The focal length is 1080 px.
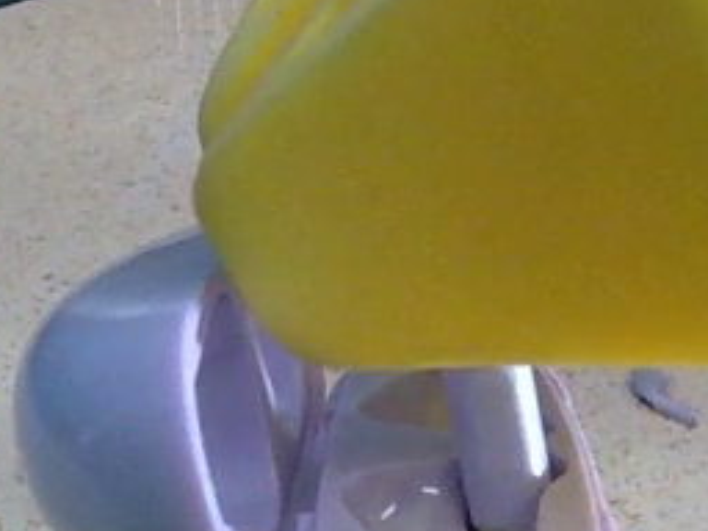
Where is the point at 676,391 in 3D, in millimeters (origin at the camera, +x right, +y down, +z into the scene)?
(129, 50, 425)

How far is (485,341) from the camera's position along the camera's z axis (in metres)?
0.06

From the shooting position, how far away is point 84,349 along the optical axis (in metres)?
0.06

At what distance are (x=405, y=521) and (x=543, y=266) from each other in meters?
0.02

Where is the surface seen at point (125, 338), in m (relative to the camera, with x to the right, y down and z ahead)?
(-0.013, 0.004, 0.062)

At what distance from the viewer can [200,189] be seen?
6.6 centimetres

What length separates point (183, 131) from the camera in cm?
57.7

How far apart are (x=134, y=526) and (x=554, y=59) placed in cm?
3.4

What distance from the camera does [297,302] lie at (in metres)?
0.07

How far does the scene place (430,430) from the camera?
7.6 centimetres

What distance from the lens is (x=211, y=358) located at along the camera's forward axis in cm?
6.7

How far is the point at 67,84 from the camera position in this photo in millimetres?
614

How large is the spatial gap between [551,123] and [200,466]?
2.6 centimetres

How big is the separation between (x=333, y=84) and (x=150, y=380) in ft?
0.06

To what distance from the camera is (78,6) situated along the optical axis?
69.7 cm

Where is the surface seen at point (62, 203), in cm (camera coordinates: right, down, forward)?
(-13.6, -3.0, 51.8)
